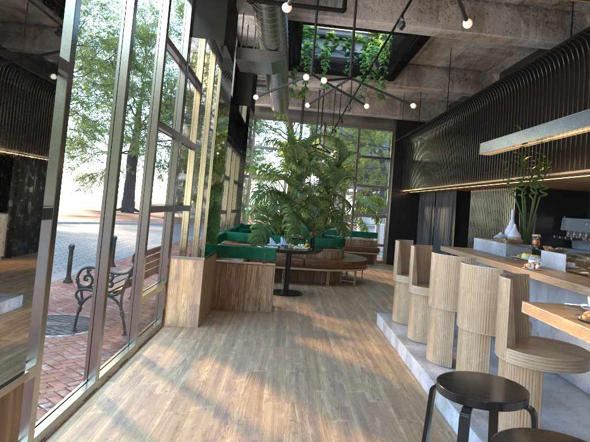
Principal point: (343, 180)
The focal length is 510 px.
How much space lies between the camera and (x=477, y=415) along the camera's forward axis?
11.2ft

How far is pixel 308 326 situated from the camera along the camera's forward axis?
20.2ft

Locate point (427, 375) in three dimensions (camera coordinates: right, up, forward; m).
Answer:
(0.69, -1.61, 4.21)

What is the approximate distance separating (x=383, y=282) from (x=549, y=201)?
3.81 meters

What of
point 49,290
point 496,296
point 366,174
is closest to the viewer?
point 49,290

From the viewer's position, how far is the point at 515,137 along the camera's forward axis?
577 centimetres

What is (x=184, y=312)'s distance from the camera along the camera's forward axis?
5.71 m

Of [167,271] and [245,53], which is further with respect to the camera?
[245,53]

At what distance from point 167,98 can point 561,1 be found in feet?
17.2

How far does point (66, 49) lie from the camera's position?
9.37ft

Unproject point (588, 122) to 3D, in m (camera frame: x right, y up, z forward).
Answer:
(2.08, 0.49, 4.35)

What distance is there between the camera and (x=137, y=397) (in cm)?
365

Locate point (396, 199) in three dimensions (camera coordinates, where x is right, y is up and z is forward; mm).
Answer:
(1467, -535, 14180)

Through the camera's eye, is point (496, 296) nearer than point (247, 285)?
Yes

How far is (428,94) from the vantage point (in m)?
12.7

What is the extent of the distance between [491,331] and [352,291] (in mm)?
5555

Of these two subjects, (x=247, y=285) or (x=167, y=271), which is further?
(x=247, y=285)

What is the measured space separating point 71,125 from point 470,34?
5.46 metres

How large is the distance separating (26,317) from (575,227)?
743 centimetres

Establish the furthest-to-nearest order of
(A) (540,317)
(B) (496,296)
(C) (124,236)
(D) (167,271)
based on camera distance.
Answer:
(D) (167,271), (C) (124,236), (B) (496,296), (A) (540,317)

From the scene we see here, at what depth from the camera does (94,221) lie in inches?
141

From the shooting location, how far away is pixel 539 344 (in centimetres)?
315

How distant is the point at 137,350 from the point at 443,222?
812cm
